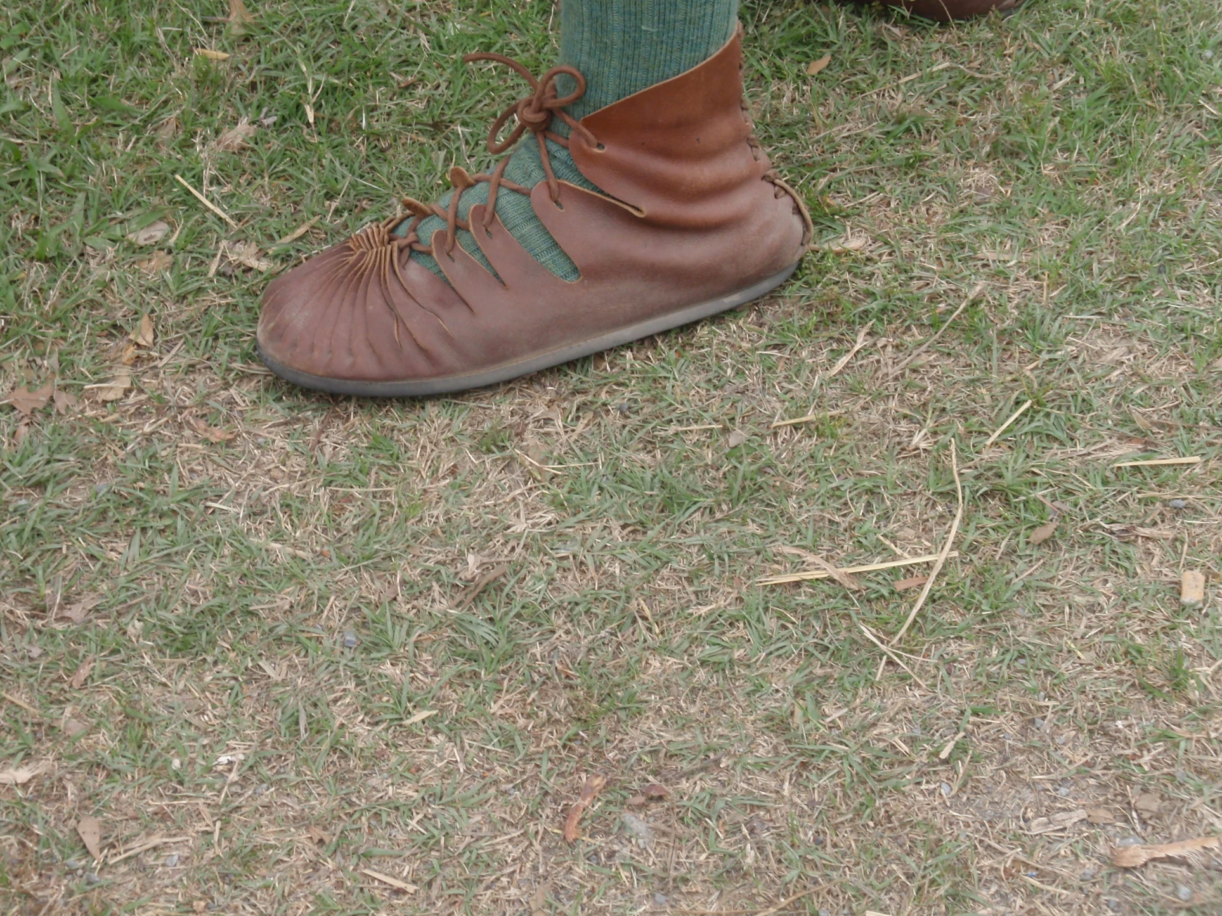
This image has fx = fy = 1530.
The camera's distance to the brown leather shoe at [615, 241] comes out to 772 mm.
The wooden stick at [941, 553] appears at a camera distance of 747 mm.
How much farther point [758, 16] is than point [522, 680] from the camera: 218 mm.
As far as I can tell, the shoe sole at [535, 360] is 792 mm from the camera.
